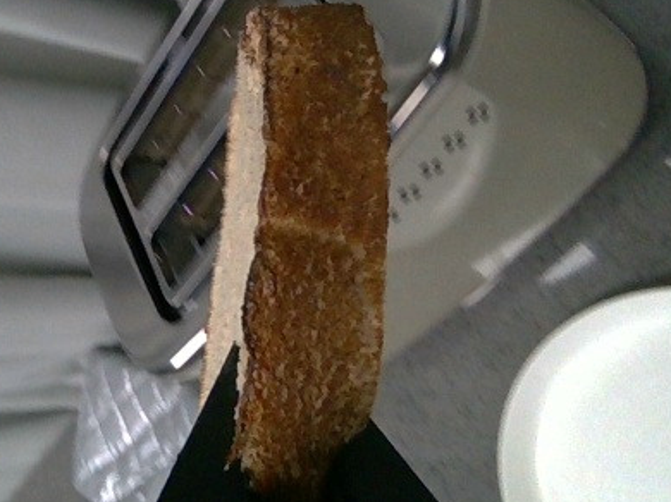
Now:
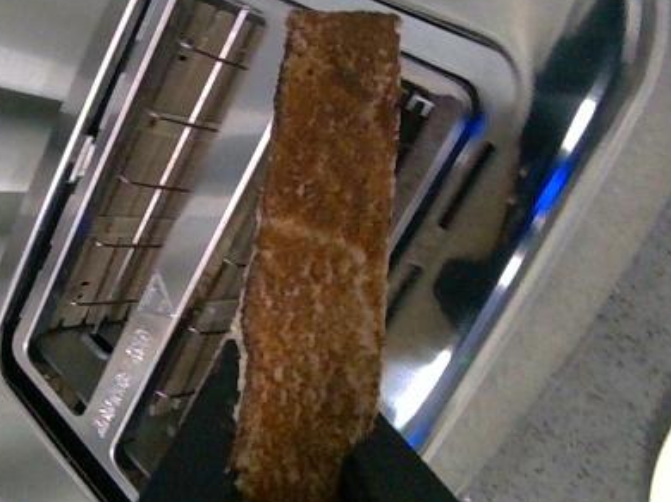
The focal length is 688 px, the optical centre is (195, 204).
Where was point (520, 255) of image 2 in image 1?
hidden
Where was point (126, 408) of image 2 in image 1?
[164, 211]
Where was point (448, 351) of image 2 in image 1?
hidden
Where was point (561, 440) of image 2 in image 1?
[482, 337]
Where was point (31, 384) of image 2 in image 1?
[117, 186]
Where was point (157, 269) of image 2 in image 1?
[197, 129]
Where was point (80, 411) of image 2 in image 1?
[138, 206]
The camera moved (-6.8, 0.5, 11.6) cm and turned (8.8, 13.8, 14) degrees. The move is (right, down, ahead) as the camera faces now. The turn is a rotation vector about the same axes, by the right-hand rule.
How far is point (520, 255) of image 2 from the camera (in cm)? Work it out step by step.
In image 1: hidden, so can't triangulate
Estimated depth ≈ 14.0 cm
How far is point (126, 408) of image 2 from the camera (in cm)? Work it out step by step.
In image 1: (164, 211)
Lens distortion: small
Corrected for the turn = (164, 211) rotated by (-8.8, -13.8, -14) degrees = (9, 348)
Parallax in x = 9 − 126 = -117 px
Pixels from centre = 9 − 195 = -186 px
Depth = (focal length × move right − pixels from centre × move ahead) ÷ parallax = (688 × (-6.8) − (-186) × 11.6) ÷ (-117) = (-4678.4 − (-2157.6)) ÷ (-117) = -2520.8 ÷ (-117) = 21.5 cm
